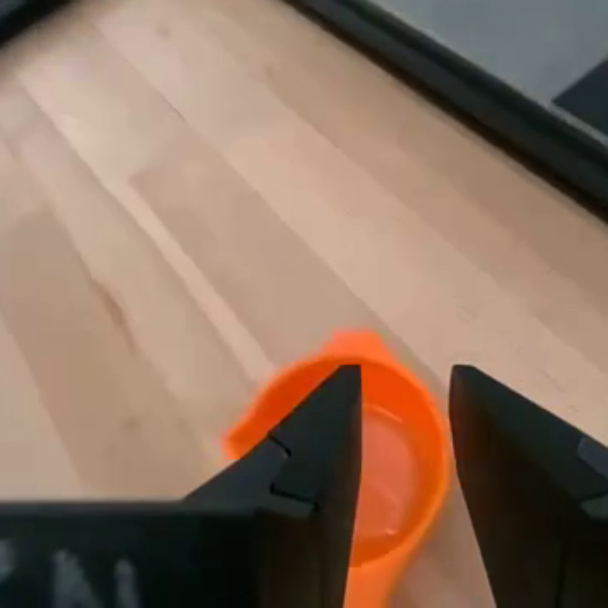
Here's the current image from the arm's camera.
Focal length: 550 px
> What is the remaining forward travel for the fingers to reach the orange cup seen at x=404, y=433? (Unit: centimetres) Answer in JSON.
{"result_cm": 5.3}
